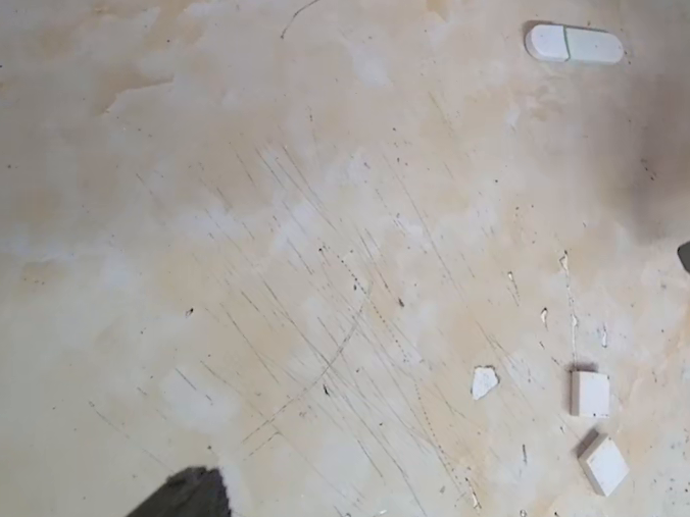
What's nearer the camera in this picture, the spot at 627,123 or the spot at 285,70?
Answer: spot at 285,70
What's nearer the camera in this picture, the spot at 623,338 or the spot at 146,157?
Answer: spot at 146,157
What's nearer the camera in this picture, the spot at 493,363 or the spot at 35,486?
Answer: spot at 35,486
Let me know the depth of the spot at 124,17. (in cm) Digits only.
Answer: 27.5
